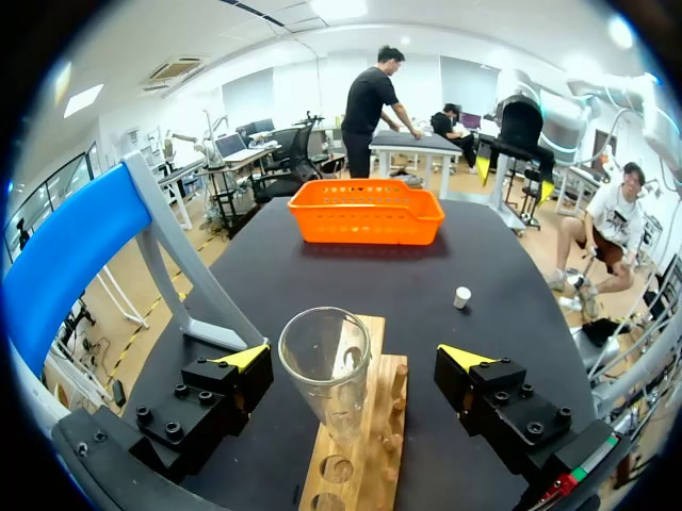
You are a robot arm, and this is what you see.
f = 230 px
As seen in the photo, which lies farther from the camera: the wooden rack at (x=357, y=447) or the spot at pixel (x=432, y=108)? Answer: The spot at pixel (x=432, y=108) sits farther back.
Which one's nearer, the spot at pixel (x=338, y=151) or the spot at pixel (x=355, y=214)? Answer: The spot at pixel (x=355, y=214).
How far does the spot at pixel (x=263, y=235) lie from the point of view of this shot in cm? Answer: It's about 49 centimeters away.
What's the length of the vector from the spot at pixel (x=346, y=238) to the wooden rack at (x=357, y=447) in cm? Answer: I'd say 37 centimeters.
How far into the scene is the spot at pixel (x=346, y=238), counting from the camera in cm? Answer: 44 centimeters from the camera.
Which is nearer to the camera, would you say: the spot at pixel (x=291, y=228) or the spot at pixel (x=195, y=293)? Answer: It looks like the spot at pixel (x=195, y=293) is nearer.
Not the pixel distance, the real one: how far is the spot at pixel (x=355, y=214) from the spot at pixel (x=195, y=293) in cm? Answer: Somewhere around 34 centimeters.
